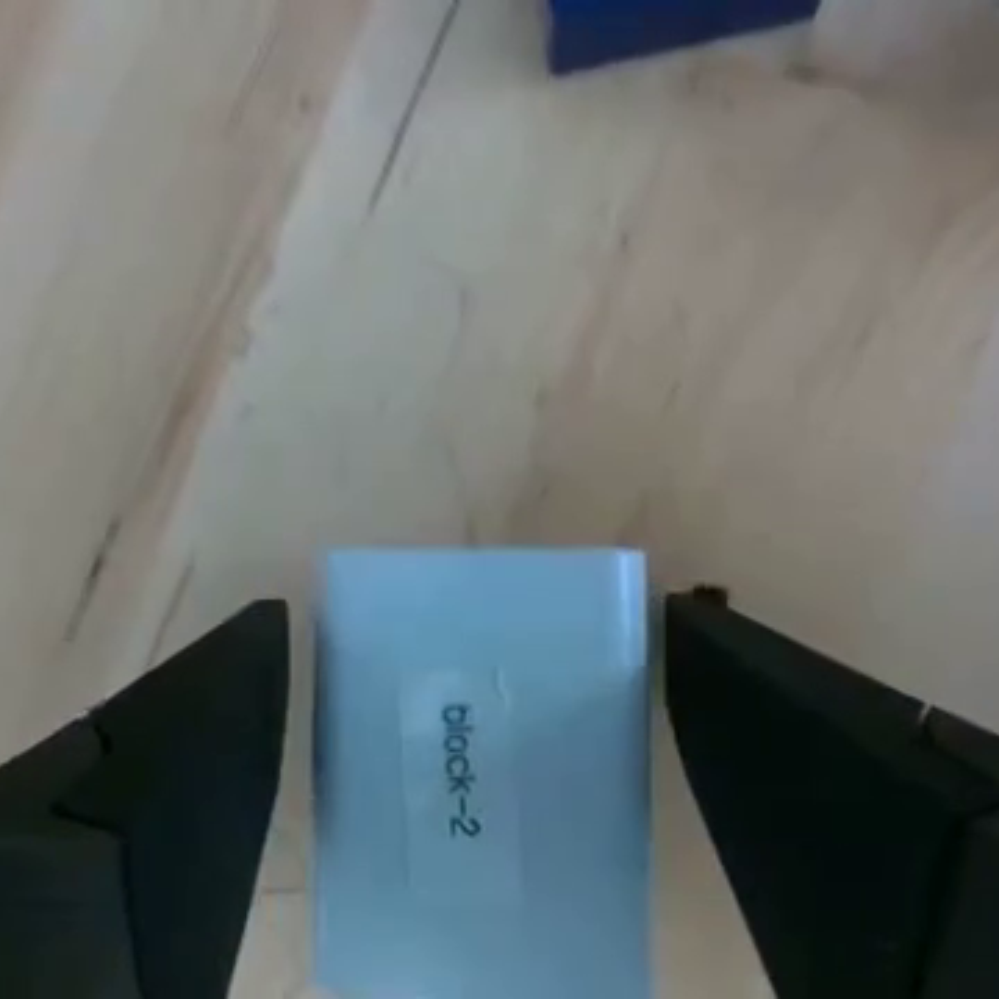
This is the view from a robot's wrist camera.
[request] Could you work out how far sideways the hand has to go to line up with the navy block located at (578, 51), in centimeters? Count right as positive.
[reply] 1.1
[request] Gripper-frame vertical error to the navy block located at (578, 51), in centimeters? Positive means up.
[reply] 6.9
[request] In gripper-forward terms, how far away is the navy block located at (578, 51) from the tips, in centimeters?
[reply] 3.3
